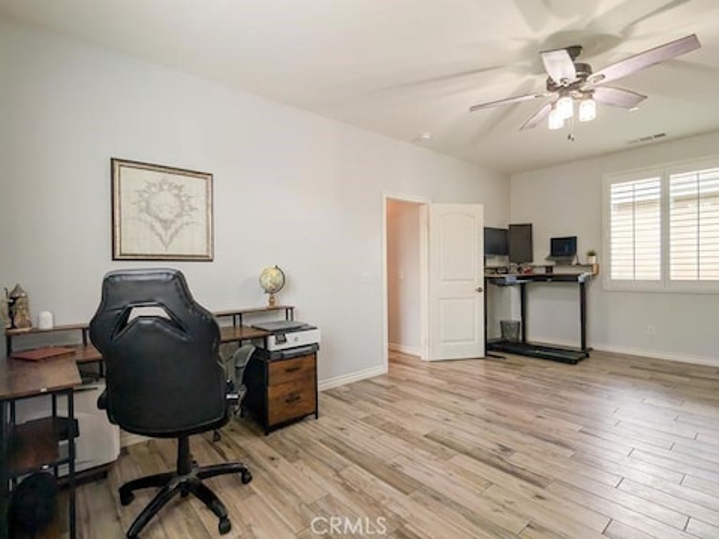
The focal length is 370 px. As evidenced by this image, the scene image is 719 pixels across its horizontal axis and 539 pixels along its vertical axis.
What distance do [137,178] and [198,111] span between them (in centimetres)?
77

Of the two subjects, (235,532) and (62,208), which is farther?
(62,208)

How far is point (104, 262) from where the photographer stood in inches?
96.7

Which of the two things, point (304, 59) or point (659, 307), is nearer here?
point (304, 59)

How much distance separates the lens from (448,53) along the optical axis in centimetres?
275

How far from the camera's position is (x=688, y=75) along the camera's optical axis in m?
3.22

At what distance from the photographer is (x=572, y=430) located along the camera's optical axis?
295 cm

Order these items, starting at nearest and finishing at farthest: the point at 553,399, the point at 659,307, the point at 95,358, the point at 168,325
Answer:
the point at 168,325 < the point at 95,358 < the point at 553,399 < the point at 659,307

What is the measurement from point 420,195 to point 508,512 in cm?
368

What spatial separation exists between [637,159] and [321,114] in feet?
14.1

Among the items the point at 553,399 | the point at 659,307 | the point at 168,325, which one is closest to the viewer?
the point at 168,325

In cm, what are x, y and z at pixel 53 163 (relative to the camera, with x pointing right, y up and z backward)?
(-198, 68, -226)

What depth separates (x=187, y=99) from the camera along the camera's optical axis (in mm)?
2866

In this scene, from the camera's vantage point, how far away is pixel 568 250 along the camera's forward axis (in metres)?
5.76

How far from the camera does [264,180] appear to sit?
3.34 meters

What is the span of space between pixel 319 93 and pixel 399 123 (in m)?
1.09

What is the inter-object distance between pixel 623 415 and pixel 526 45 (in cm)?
298

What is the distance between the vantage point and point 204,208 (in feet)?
9.63

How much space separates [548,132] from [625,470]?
11.4 feet

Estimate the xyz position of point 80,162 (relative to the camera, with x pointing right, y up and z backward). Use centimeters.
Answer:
(-187, 71, -236)

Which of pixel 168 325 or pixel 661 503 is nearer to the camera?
pixel 168 325

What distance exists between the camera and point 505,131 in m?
4.40

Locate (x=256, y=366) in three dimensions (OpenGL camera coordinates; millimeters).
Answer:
(-816, -758, -2883)
